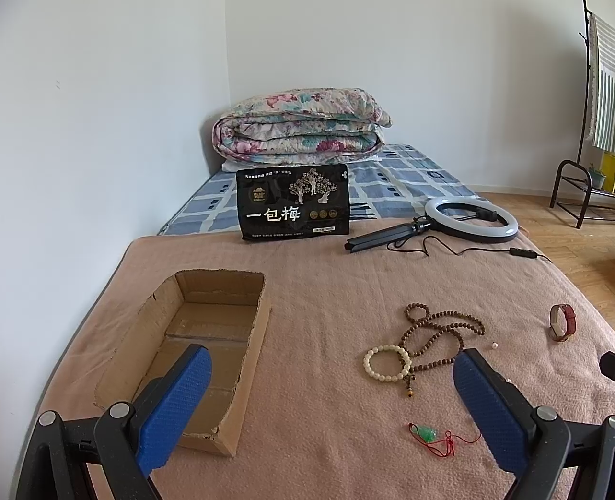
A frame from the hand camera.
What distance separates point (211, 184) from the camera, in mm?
Close to 1106 mm.

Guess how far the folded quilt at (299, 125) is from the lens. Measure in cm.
It's 114.2 cm away.

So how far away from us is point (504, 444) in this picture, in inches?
Around 2.3 in.

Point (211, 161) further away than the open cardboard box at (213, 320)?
yes

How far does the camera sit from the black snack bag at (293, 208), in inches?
Depth: 24.2 in.

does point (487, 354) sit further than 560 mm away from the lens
no

